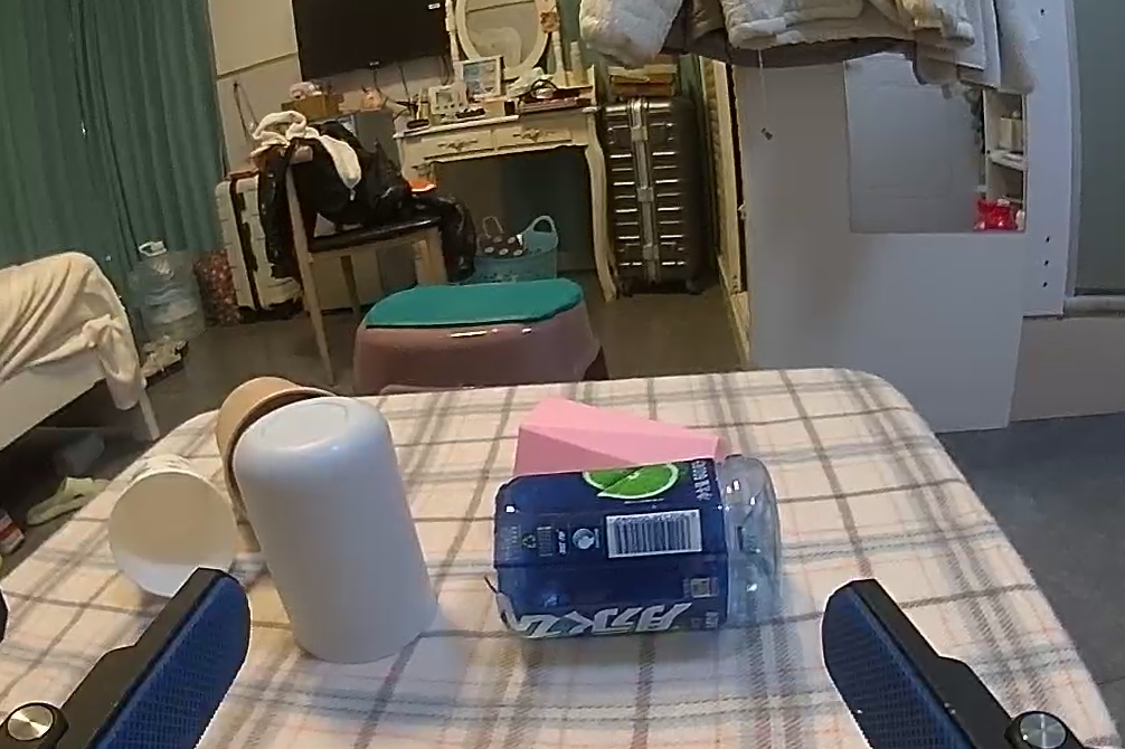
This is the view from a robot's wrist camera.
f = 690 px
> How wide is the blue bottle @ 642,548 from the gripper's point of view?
About 7 centimeters
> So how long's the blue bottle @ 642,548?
About 11 centimeters
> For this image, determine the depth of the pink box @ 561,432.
About 33 centimeters
